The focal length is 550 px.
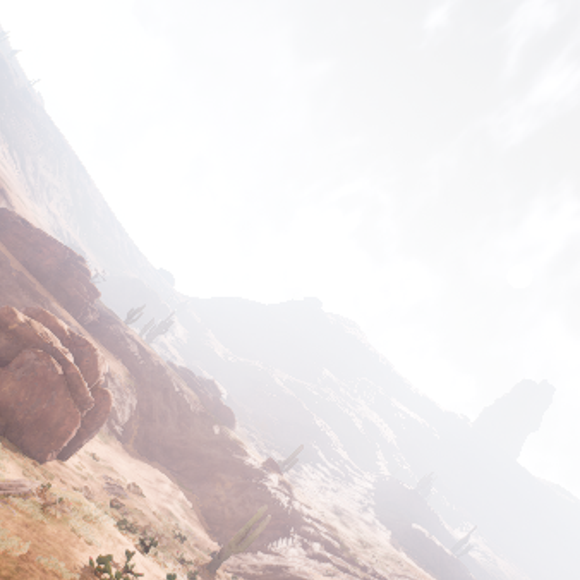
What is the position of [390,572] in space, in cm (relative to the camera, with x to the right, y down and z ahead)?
(905, 2578, 4734)

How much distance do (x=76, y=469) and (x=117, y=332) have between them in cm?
3059

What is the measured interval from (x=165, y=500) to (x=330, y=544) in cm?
1564

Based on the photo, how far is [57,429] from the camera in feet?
75.6

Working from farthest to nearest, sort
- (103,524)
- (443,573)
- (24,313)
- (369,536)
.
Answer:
(443,573), (369,536), (24,313), (103,524)

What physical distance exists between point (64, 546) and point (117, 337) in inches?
1949

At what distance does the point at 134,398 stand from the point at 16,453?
31.5 metres

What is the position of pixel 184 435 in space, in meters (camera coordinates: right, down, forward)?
(-10.80, 15.04, 54.23)

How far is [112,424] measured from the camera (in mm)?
46798

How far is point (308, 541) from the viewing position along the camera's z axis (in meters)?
45.3

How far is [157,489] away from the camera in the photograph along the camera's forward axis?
4151 cm

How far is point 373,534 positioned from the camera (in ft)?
210

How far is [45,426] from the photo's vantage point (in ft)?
74.5

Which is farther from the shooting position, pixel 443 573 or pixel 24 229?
pixel 443 573

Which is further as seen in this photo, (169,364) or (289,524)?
(169,364)

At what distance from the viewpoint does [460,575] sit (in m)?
70.7

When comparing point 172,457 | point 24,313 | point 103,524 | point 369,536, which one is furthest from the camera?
point 369,536

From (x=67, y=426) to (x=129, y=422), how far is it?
27.1m

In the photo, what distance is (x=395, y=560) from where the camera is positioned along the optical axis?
54.3 metres

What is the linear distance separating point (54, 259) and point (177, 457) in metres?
22.1

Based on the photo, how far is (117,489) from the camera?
29763 mm

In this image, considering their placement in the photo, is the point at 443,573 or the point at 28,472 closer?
the point at 28,472

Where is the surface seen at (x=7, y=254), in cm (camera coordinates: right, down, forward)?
(-2476, -275, 4804)
